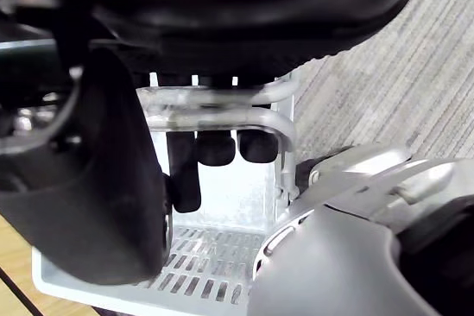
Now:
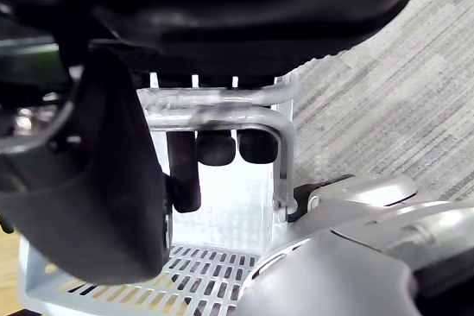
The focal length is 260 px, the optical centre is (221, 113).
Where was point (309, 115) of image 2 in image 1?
hidden
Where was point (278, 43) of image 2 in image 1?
on the gripper
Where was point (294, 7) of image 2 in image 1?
on the gripper
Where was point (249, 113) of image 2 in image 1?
moved
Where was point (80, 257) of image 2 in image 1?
on the gripper
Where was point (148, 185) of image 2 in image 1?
on the gripper
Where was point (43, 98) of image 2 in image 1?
on the gripper
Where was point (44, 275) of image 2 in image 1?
out of view
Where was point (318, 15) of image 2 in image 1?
on the gripper
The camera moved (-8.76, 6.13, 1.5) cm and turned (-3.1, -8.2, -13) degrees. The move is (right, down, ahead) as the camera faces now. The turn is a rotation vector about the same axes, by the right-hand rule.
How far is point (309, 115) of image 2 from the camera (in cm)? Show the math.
In image 1: hidden, so can't triangulate
Estimated depth: about 64.3 cm
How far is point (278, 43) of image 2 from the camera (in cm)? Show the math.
In image 1: it moves with the camera, so can't triangulate
Estimated depth: about 6.2 cm
